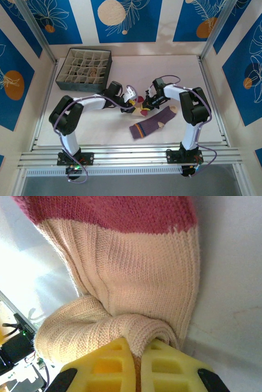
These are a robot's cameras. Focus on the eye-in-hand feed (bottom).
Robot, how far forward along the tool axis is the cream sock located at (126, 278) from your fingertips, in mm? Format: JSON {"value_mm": 9}
